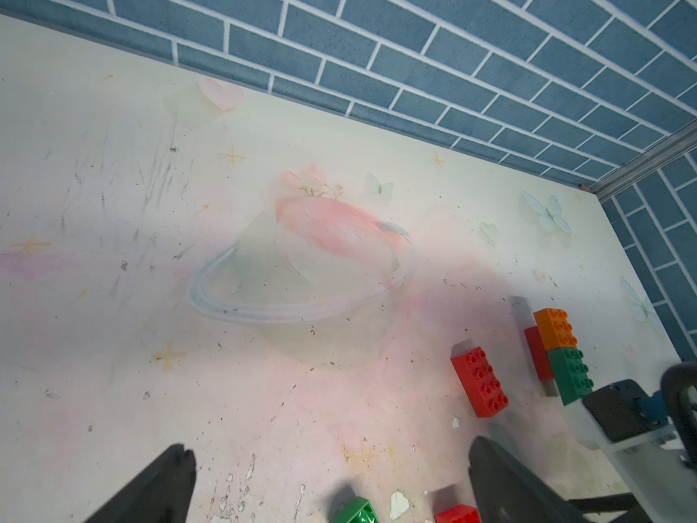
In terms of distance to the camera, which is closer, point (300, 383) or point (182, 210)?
point (300, 383)

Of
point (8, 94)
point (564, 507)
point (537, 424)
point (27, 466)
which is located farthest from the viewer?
point (537, 424)

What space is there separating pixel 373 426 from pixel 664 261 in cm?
70.2

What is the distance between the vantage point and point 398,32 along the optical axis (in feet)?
1.278

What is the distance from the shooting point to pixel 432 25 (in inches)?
15.25

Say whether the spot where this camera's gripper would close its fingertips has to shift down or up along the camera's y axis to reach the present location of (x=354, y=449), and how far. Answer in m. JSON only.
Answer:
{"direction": "down", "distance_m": 0.100}

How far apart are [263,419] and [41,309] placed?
185 mm

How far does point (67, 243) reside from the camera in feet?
0.749

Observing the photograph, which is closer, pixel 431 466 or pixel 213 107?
pixel 431 466

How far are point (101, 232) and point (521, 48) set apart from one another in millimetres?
540

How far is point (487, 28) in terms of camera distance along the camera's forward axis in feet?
1.314

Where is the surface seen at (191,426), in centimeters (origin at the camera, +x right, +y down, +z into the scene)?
(-12.0, 11.8, 21.0)

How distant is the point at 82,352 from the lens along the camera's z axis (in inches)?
7.95

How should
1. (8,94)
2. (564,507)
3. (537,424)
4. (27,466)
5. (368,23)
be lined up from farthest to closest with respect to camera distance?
1. (368,23)
2. (537,424)
3. (8,94)
4. (27,466)
5. (564,507)

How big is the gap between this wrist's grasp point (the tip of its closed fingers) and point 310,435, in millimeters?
173

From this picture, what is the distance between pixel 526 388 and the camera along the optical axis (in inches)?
14.42

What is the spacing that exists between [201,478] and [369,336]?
0.182 m

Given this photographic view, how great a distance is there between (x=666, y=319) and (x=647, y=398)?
21.85 inches

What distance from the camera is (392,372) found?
299 mm

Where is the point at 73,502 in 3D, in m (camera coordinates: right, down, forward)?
(-0.175, 0.143, 0.166)

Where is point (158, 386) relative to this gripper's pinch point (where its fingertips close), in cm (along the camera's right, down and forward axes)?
(-14.1, 3.4, 12.0)

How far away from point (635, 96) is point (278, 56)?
1.863ft

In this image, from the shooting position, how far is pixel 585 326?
47.0cm

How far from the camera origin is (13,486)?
15.9 centimetres

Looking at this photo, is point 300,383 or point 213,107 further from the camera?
point 213,107

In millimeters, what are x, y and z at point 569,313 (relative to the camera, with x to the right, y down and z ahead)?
(336, 76, 466)

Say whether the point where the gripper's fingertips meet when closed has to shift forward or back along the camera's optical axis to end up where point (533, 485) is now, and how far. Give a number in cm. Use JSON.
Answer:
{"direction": "back", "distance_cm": 2.4}
